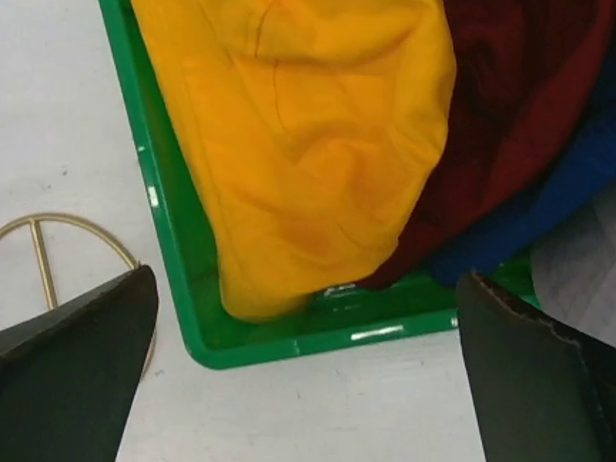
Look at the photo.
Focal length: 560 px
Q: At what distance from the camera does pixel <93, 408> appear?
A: 11.3 centimetres
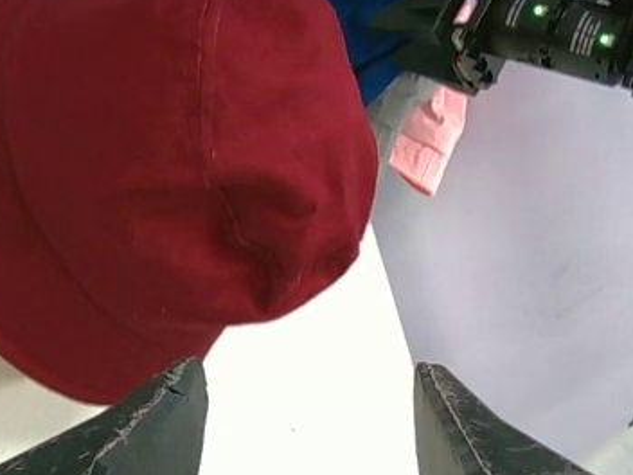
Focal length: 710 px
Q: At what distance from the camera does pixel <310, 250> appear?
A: 31.4 centimetres
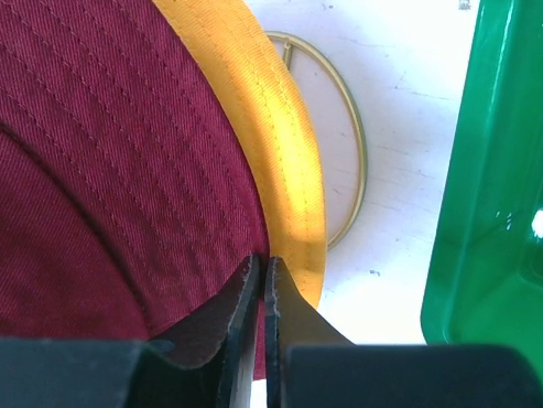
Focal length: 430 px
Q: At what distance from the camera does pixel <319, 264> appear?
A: 15.3 centimetres
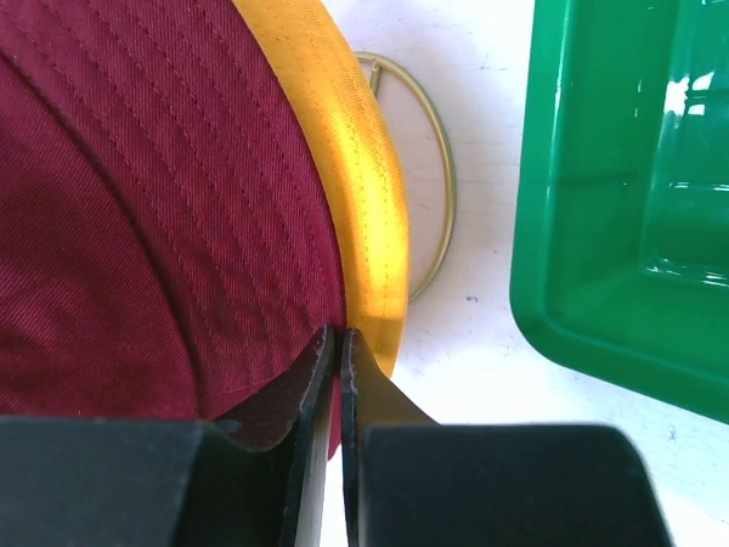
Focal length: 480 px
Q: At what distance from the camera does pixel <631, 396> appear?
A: 18.3 centimetres
